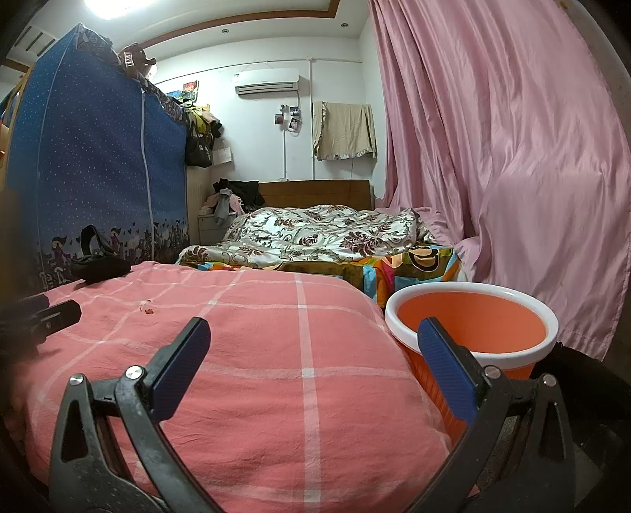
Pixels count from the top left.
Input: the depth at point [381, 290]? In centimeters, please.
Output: Approximately 75.1 centimeters.
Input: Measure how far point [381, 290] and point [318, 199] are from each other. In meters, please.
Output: Approximately 2.109 meters.
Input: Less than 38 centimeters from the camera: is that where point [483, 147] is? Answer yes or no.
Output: No.
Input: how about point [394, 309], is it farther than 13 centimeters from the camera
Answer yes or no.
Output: Yes.
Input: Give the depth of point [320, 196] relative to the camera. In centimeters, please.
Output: Approximately 273.7 centimeters.
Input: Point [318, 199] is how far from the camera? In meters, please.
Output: Approximately 2.732 meters.
